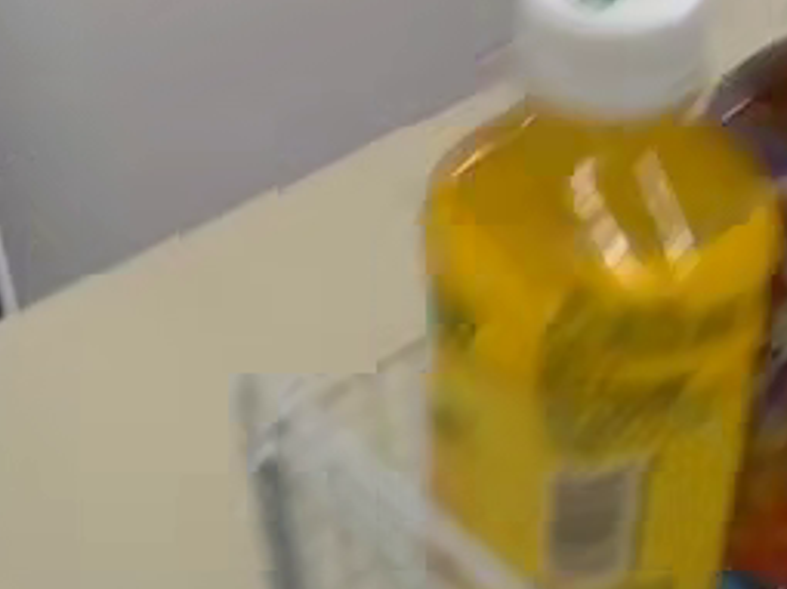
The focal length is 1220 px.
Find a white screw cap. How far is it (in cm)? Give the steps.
Location: (609, 20)
Edge pixels: (516, 35), (705, 35)
Size in the image = 705 - 516 = 189 px
Real size: about 3.1 cm
Depth = focal length * real size / size in the image = 1220 * 3.1 / 189 = 20.0 cm
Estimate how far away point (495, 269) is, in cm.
21.1
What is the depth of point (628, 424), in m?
0.210
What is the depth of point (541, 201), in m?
0.208
